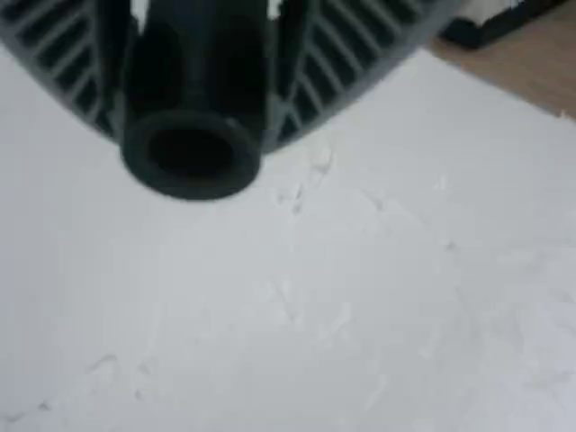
Input: Estimate how far from the lens the spot at (166, 205) is.
Output: roughly 8.2in
